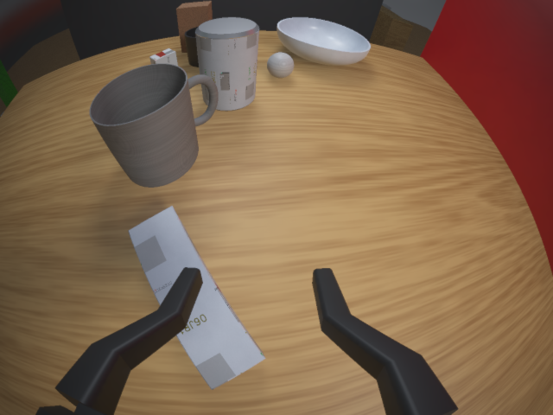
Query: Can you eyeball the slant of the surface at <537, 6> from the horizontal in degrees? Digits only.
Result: 90
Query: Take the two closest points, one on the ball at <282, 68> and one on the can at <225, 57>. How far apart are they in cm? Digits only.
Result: 4.0
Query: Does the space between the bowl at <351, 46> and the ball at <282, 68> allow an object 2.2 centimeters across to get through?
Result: Yes.
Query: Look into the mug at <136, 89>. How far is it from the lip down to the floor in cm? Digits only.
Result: 8.5
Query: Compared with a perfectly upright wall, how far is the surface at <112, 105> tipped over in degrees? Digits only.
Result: 1
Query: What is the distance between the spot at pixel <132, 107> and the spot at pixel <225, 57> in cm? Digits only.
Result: 11.9
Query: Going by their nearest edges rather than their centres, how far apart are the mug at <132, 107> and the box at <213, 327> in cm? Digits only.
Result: 5.4
